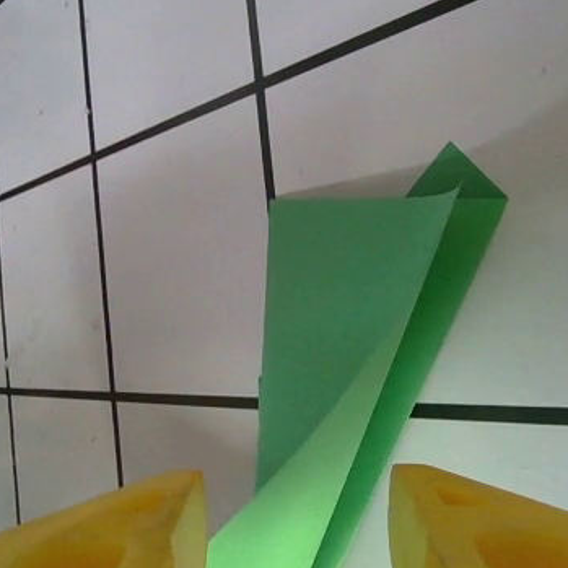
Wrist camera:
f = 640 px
Query: lateral delta fingertips to the paper at (x=365, y=339)
Result: right 0.8in
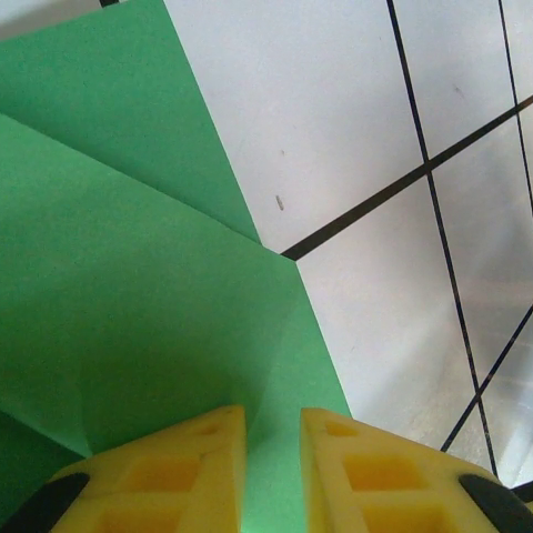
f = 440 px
Query: lateral delta fingertips to the green folds at (x=132, y=278)
Result: left 1.0in
